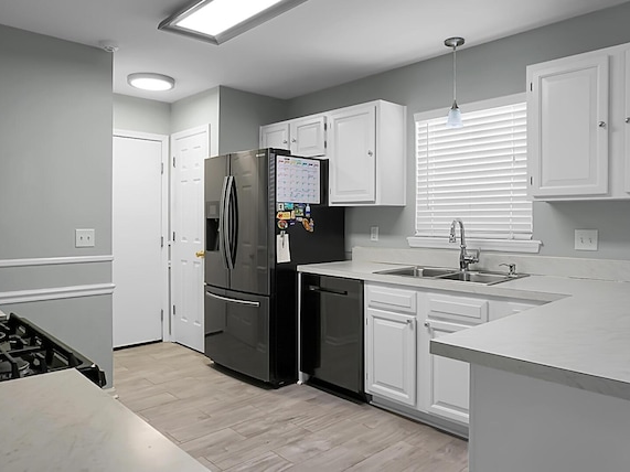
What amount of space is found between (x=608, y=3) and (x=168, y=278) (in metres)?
4.28

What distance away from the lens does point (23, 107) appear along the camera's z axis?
3116 millimetres

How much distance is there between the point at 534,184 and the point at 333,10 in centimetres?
150

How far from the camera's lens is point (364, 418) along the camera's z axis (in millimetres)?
3064

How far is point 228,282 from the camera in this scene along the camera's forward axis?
12.8 ft

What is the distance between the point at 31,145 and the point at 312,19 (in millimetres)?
1949

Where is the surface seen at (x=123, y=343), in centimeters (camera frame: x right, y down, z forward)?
(-185, 104, 475)

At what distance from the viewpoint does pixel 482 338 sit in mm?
1417

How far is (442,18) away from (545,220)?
1360mm

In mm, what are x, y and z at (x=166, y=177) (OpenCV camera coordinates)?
(-1514, -601, 4992)

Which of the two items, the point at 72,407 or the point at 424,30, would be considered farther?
the point at 424,30

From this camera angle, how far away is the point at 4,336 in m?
1.45

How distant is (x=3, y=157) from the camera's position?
3.05m

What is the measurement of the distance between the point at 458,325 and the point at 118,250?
3345 mm

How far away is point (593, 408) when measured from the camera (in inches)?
46.8

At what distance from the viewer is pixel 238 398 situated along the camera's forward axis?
342cm

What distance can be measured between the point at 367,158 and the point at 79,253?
6.99ft

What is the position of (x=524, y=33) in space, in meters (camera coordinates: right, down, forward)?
(1.32, -1.28, 3.06)

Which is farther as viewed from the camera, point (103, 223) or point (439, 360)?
point (103, 223)

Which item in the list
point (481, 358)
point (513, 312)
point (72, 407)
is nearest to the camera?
point (72, 407)

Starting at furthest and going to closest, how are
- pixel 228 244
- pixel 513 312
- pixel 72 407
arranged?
pixel 228 244 > pixel 513 312 > pixel 72 407

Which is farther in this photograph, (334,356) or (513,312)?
(334,356)

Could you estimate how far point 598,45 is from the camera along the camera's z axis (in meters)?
2.73
